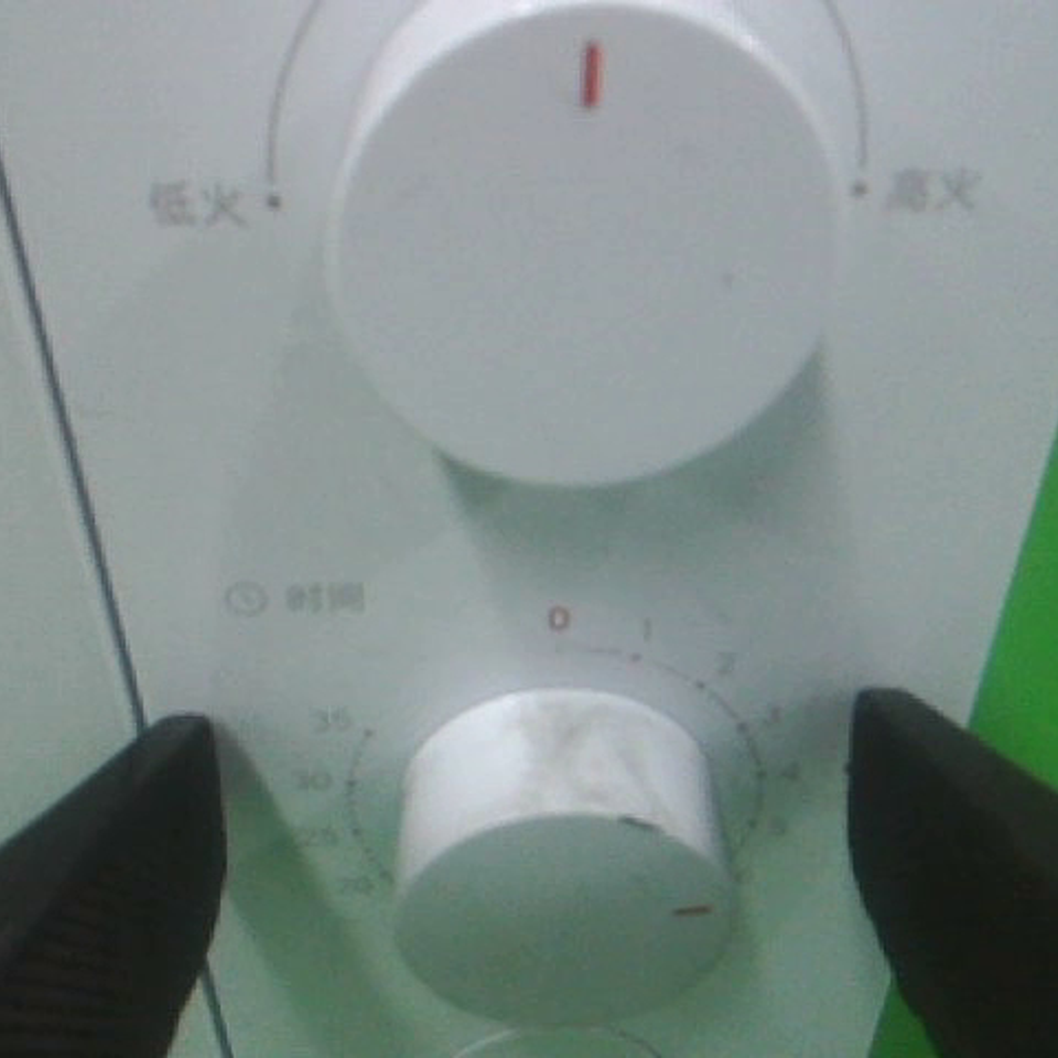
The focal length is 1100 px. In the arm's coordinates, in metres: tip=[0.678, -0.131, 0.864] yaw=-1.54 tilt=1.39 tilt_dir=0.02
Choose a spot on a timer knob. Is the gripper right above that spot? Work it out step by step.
Timer knob: at (563, 847)
Spot straight below the gripper: (524, 776)
Error right in the picture: about 0.004 m
Error up in the picture: about -0.011 m
Picture right, in the arm's axes = (cos(yaw), sin(yaw)) = (cos(-1.54), sin(-1.54)) = (0.031, -1.000)
Picture up, in the arm's axes = (-sin(yaw), cos(yaw)) = (1.000, 0.031)
Move = error right * picture right + error up * picture up = 0.004 * (0.031, -1.000) + (-0.011) * (1.000, 0.031) = (-0.011, -0.004) m
Goal = tip + move = (0.678, -0.131) + (-0.011, -0.004) = (0.667, -0.135) m
Distance to move = sqrt((-0.011)^2 + (-0.004)^2) = 0.012 m
Lined up (within 0.02 m)? 0.012 < 0.02, so yes
